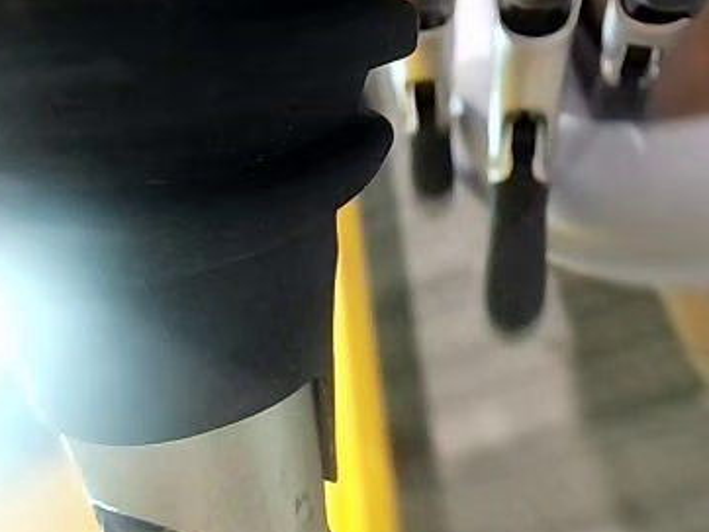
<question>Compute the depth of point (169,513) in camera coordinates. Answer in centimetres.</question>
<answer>The camera is 7.8 centimetres from point (169,513).</answer>
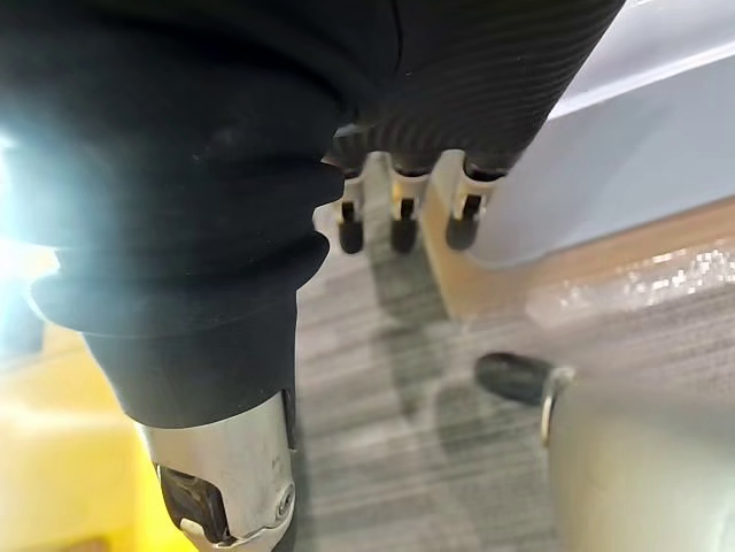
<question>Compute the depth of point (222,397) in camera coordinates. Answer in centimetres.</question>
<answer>The camera is 6.6 centimetres from point (222,397).</answer>
